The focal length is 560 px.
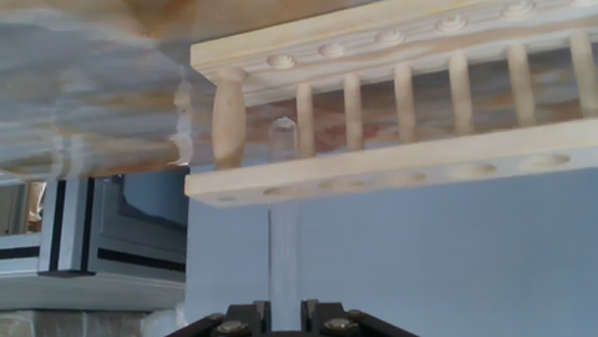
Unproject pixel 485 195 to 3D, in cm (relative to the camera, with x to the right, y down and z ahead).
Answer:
(20.2, 2.9, 61.4)

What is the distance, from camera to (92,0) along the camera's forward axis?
0.870 ft

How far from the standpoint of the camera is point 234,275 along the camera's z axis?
66.0 cm

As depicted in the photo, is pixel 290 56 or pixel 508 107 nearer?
pixel 290 56

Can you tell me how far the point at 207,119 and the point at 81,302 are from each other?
109.9cm

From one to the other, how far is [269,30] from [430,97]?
0.147m

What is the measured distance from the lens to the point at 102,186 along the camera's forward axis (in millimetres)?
689

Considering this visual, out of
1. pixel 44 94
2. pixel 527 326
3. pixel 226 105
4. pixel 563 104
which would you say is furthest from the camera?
pixel 527 326

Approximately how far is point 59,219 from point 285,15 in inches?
18.45

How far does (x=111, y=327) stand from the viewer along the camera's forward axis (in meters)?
1.778

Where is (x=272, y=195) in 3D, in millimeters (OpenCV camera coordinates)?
(-13, 13, 276)

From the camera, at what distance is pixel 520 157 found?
0.762ft

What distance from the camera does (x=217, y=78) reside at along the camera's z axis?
0.303m

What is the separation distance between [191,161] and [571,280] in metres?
0.397

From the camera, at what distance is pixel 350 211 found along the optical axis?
647 mm

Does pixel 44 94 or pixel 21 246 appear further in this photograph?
pixel 21 246

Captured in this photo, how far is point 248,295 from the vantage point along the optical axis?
2.131 feet

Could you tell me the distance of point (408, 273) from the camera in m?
0.617

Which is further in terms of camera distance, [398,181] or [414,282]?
[414,282]

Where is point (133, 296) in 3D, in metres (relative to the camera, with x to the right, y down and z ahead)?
(-0.323, 0.250, 1.109)

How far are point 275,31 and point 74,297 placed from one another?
1001mm

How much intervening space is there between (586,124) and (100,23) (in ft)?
0.749

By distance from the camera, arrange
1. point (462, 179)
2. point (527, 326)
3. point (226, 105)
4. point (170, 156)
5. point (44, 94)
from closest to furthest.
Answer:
1. point (462, 179)
2. point (226, 105)
3. point (44, 94)
4. point (170, 156)
5. point (527, 326)
